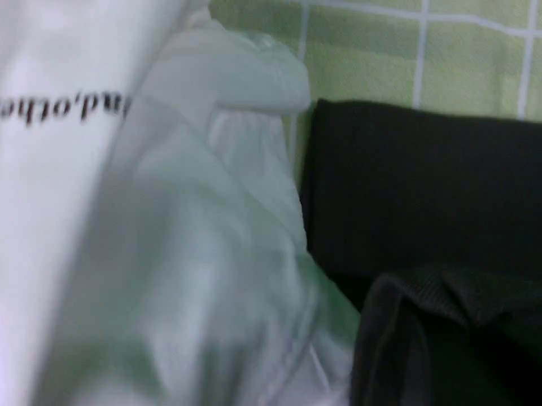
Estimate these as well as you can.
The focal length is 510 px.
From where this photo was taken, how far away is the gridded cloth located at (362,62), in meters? 0.194 meters
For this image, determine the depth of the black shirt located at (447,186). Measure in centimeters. 20.1 centimeters
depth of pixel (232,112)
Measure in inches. 6.0 inches
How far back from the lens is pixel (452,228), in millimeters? 202 millimeters
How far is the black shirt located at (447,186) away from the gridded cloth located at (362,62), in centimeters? 5.8 centimeters
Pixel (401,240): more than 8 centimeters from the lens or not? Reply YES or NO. YES
